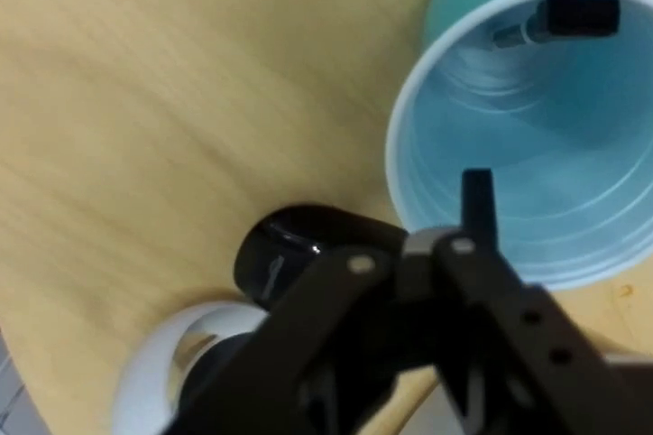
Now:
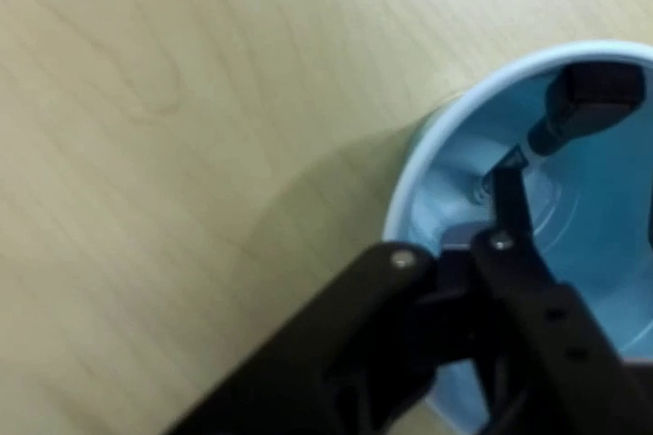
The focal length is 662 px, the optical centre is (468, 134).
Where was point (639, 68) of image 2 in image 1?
[615, 0]
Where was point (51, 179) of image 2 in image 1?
[119, 17]
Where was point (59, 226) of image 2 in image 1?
[131, 57]
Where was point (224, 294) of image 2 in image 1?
[274, 113]
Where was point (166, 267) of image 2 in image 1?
[224, 90]
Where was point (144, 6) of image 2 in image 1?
out of view
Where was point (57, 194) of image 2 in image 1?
[125, 30]
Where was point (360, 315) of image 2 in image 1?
on the gripper
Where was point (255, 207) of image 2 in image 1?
[294, 41]
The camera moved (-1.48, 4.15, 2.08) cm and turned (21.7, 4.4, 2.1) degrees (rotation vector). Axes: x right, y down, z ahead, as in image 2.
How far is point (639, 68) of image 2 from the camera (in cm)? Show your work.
Same point in image 1: (615, 0)
Lens distortion: small
With the camera's turn undone = (615, 0) rotated by (-21.7, -4.4, -2.1) degrees = (561, 250)
Disparity in y = 250 − 68 = 182 px
Pixels from centre = 250 − 134 = 116 px
Depth = (focal length × move down − pixels from centre × move ahead) ÷ disparity = (662 × 4.15 − 116 × 2.08) ÷ 182 = (2747.3 − 241.28) ÷ 182 = 2506.02 ÷ 182 = 13.8 cm
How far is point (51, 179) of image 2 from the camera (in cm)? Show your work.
Same point in image 1: (119, 17)
Lens distortion: small
With the camera's turn undone = (119, 17) rotated by (-21.7, -4.4, -2.1) degrees = (48, 286)
Disparity in y = 286 − 179 = 107 px
Pixels from centre = 286 − 134 = 152 px
Depth = (focal length × move down − pixels from centre × move ahead) ÷ disparity = (662 × 4.15 − 152 × 2.08) ÷ 107 = (2747.3 − 316.16) ÷ 107 = 2431.14 ÷ 107 = 22.7 cm
